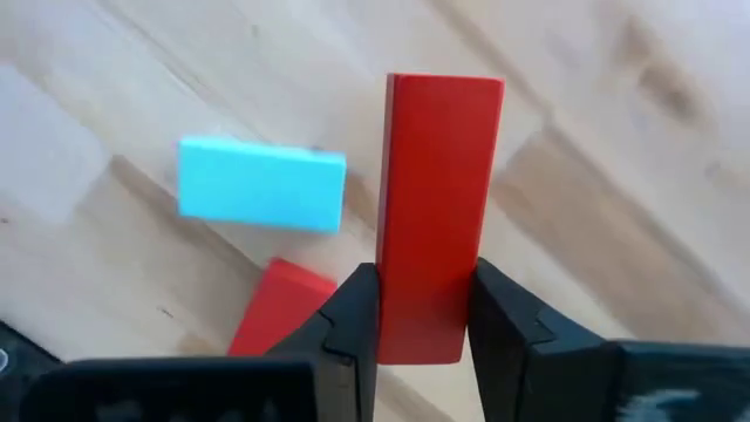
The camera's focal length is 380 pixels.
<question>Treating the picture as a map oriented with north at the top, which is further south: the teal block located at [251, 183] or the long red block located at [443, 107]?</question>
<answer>The teal block</answer>
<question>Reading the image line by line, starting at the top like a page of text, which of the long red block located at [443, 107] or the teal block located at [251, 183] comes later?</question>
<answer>The teal block</answer>
